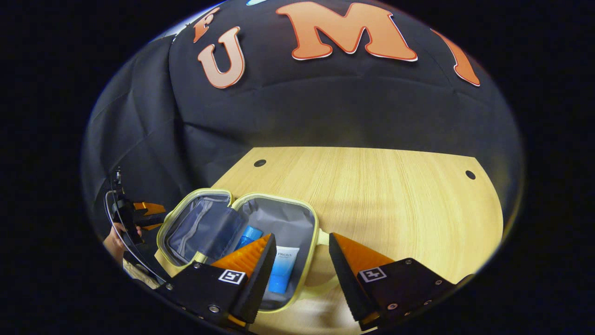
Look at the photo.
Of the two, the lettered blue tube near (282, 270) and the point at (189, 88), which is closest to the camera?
lettered blue tube near (282, 270)
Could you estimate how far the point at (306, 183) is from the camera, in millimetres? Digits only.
456
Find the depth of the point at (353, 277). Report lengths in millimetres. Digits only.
65
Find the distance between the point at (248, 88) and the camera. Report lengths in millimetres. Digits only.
438
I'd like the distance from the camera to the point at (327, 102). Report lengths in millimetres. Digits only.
416
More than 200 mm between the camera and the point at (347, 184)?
Yes
